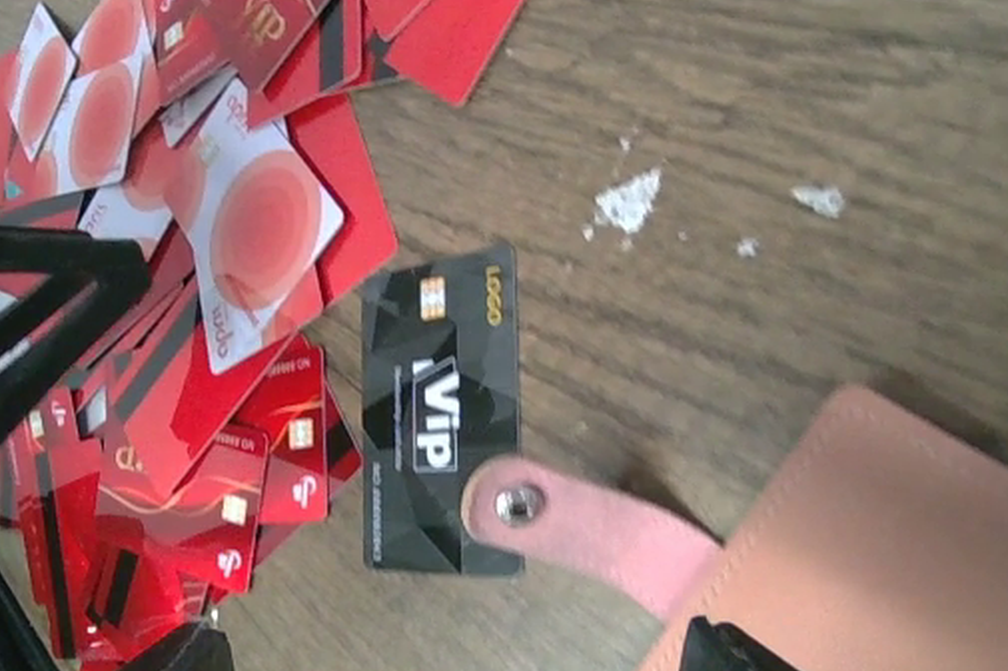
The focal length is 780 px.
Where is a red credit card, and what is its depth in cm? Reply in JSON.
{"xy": [284, 408], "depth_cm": 25.0}
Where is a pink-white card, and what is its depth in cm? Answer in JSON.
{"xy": [44, 60], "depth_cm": 37.7}
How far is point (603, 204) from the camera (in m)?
0.187
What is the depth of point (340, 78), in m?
0.243
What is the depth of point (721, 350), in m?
0.166
